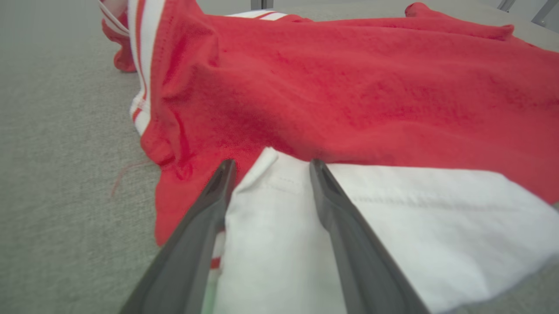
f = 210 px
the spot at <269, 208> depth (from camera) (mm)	96
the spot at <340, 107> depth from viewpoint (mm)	131
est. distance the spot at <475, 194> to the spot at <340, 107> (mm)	80
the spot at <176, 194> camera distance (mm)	101
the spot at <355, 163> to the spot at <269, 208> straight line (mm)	51
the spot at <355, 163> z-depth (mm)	111
